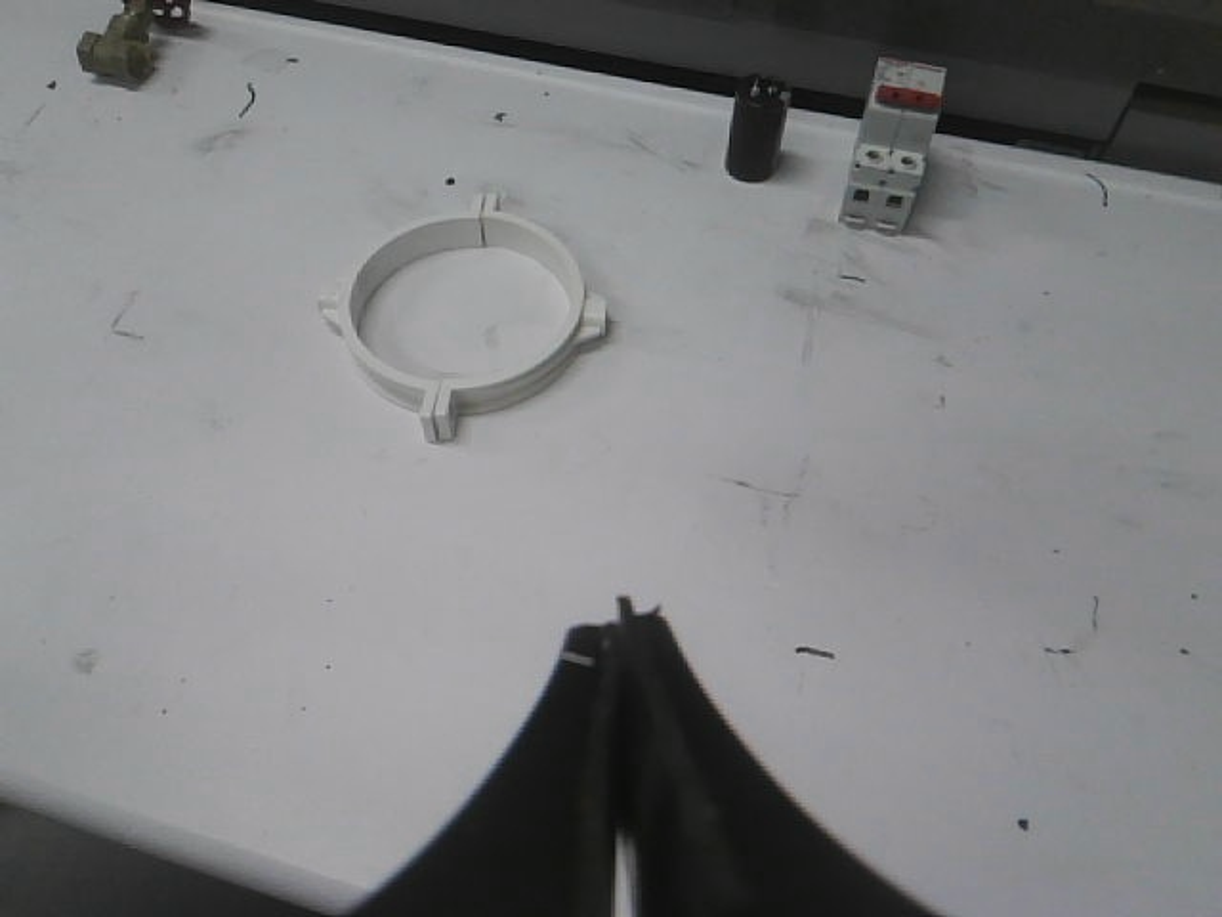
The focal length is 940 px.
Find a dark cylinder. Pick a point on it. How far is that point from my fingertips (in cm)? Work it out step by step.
Where the fingertips would meet: pixel (629, 694), depth ~ 11.7 cm
Dark cylinder: pixel (760, 100), depth ~ 51.1 cm
Ahead = object depth - fingertip depth = 51.1 - 11.7 = 39.4 cm
Right of the fingertips ~ 8.1 cm
Down from the fingertips ~ -21.3 cm
Straight-line distance = sqrt(ahead**2 + right**2 + down**2) = sqrt(39.4**2 + 8.1**2 + (-21.3)**2) = 45.5 cm
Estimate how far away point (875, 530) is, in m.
0.416
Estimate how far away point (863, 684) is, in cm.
37.6
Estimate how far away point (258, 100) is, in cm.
59.2
